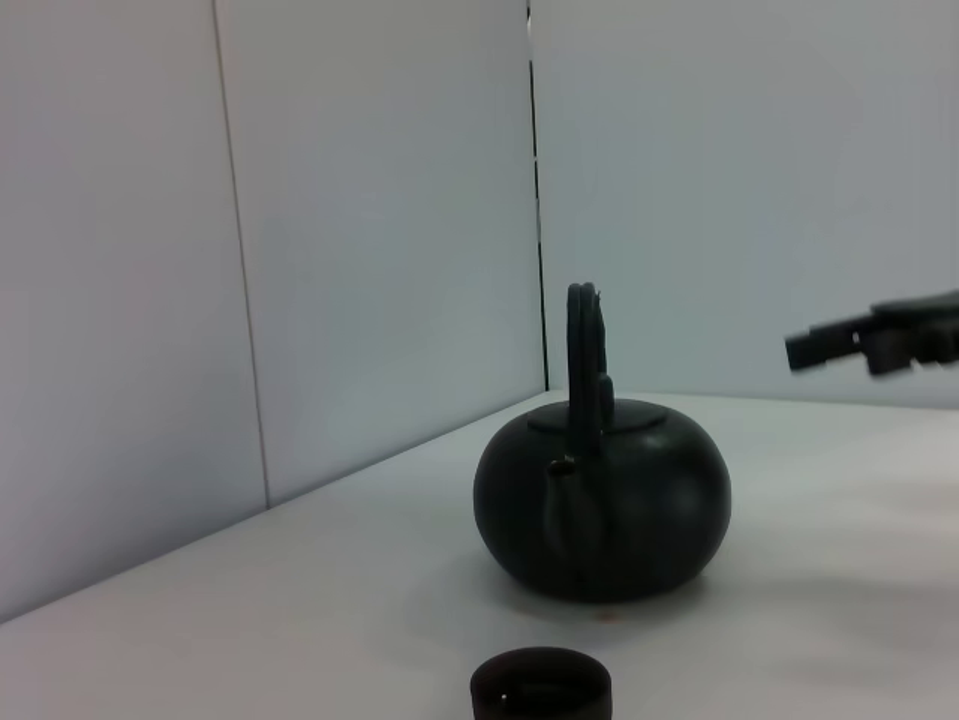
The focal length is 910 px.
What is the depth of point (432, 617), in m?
0.458
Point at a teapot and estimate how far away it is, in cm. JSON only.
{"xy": [604, 512], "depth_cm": 42.8}
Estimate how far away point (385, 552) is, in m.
0.551
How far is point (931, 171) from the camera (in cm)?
75.4
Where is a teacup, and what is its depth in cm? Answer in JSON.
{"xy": [541, 693], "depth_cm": 34.7}
